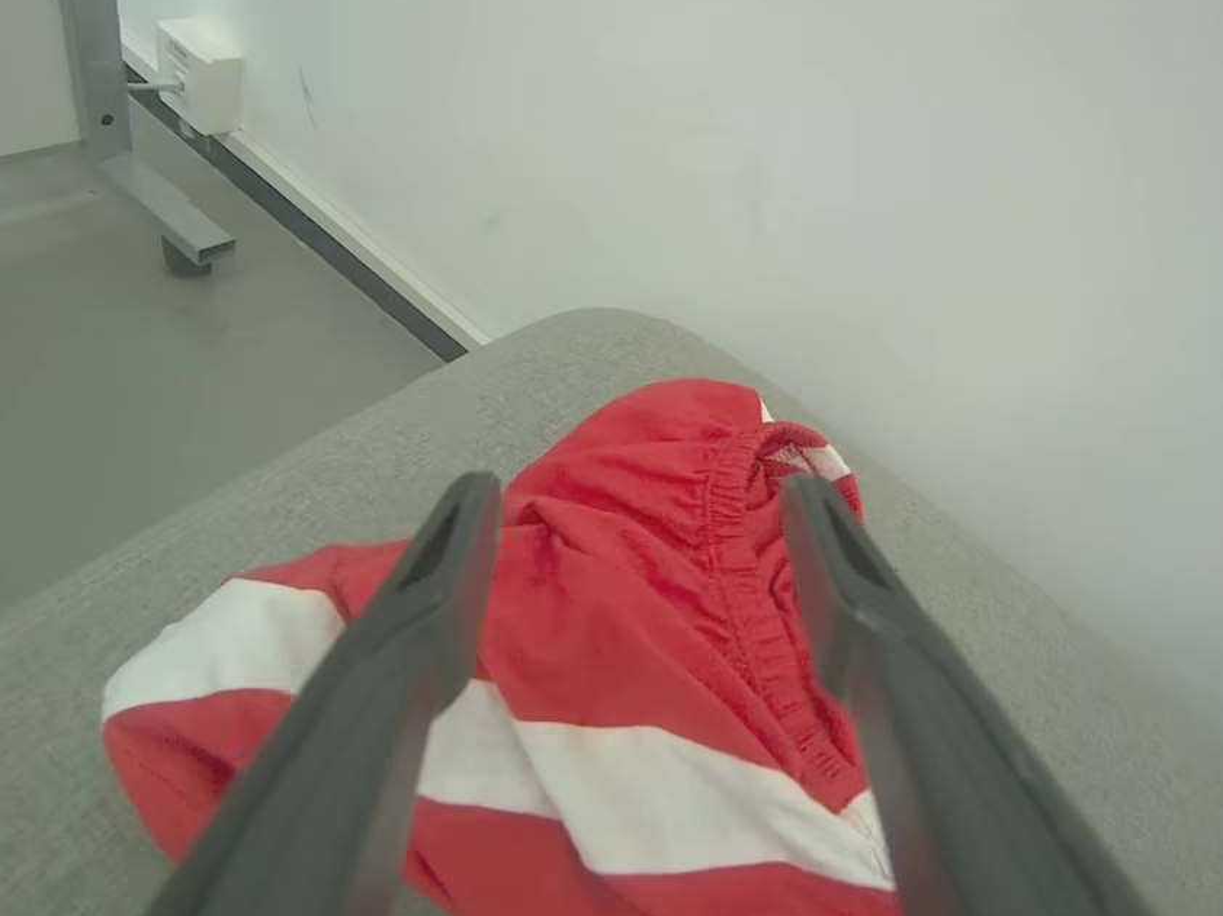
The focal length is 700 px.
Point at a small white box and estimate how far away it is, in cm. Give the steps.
Pixel: (199, 61)
Opposite edges: (200, 19), (200, 131)
Apparent size = 131 - 19 = 112 px
Actual size ~ 11.1 cm
Depth = focal length * actual size / apparent size = 700 * 11.1 / 112 = 69.4 cm
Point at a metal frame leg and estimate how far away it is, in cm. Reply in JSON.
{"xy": [199, 243], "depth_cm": 65.2}
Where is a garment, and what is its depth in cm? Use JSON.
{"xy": [645, 831], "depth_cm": 18.6}
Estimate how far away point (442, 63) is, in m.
0.581
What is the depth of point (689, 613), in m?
0.218
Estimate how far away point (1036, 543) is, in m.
0.507
